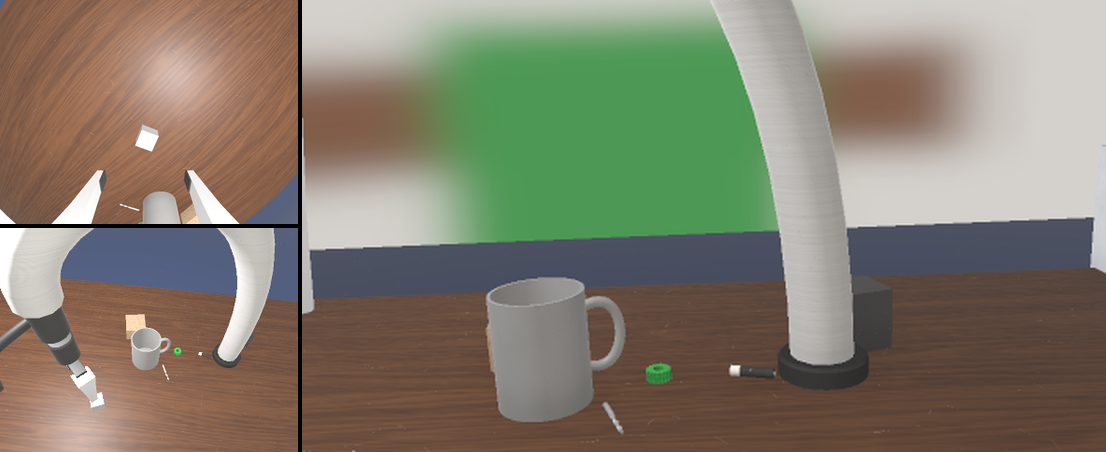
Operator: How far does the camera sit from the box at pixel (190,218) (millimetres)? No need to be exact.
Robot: 344 mm
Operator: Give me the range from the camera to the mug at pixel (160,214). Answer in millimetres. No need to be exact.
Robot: 289 mm
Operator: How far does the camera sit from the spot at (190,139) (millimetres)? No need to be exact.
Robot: 336 mm
